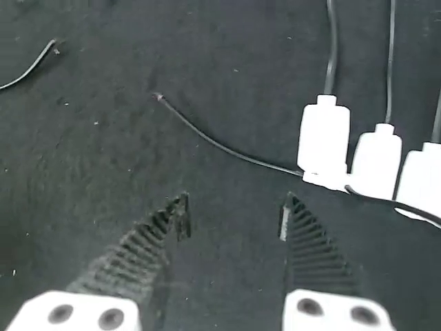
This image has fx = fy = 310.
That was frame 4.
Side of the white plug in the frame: right.
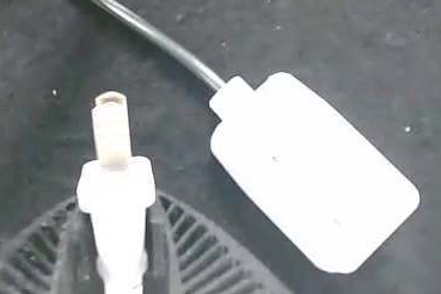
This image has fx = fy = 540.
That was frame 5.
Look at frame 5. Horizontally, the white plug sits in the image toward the right.
